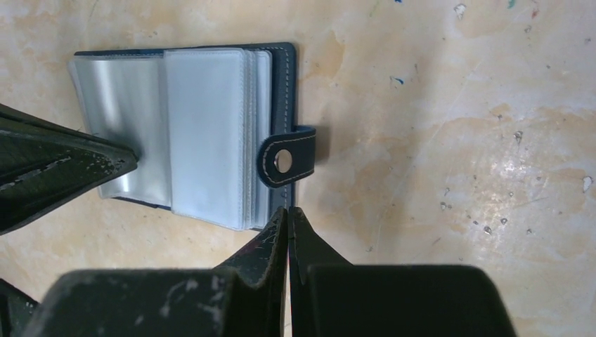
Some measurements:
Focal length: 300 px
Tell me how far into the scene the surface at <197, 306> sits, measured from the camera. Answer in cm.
3.1

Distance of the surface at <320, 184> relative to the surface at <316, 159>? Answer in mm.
14

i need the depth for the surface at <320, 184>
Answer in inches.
6.4

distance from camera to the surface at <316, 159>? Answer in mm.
159

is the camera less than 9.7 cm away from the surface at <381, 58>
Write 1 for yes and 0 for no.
0

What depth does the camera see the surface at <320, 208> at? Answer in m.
0.165

